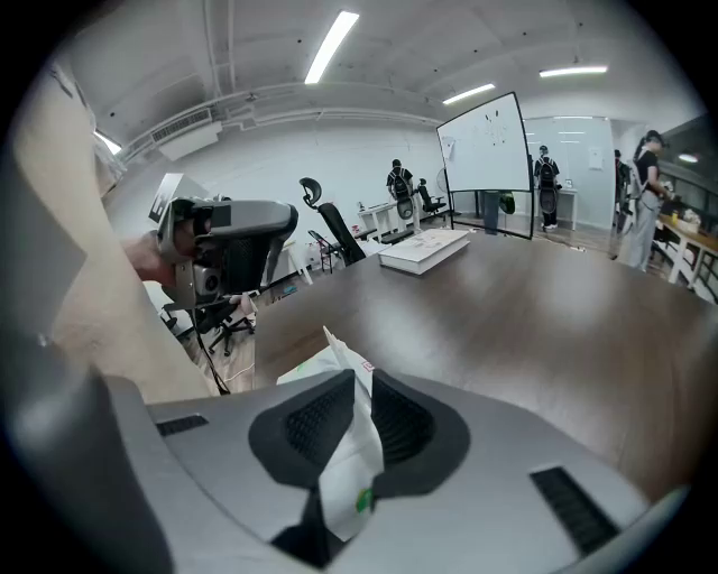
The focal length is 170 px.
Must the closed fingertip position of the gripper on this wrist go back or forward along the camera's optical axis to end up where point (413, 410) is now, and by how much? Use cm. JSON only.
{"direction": "back", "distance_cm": 3.5}

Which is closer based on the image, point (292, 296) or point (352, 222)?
point (292, 296)

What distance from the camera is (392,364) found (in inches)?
8.61

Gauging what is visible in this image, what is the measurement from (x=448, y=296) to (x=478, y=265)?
157 millimetres

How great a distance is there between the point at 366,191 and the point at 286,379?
4.015m

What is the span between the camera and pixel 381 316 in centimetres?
31.6

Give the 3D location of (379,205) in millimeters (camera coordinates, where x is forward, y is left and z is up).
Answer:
(3687, -377, 1905)

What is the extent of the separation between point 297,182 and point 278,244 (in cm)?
345.5

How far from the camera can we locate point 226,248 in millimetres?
156

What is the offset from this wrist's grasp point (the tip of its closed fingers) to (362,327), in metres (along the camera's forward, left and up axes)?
(0.196, -0.006, -0.020)

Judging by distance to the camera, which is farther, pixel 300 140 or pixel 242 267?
pixel 300 140

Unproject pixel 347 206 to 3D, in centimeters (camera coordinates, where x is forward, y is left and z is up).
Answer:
(339.4, 34.6, 172.7)

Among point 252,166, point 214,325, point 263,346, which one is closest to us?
point 263,346

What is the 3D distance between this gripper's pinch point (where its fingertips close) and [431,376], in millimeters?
135

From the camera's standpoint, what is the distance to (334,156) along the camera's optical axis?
2935 millimetres

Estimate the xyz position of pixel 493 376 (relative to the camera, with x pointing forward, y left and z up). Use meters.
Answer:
(0.158, -0.153, -0.105)

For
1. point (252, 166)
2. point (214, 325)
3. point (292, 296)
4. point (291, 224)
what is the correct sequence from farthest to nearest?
point (252, 166)
point (214, 325)
point (292, 296)
point (291, 224)

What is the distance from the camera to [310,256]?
3.260m

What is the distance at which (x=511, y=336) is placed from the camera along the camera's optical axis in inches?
7.49

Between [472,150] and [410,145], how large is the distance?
3167mm

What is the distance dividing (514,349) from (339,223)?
99.8 centimetres

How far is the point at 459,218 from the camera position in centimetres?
416.8

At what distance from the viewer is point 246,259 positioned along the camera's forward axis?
0.543ft

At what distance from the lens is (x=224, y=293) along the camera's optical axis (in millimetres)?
173

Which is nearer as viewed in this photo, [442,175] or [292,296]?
[292,296]

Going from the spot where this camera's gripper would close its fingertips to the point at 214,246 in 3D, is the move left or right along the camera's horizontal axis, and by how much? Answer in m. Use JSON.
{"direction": "left", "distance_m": 0.155}

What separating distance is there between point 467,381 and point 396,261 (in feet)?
1.193
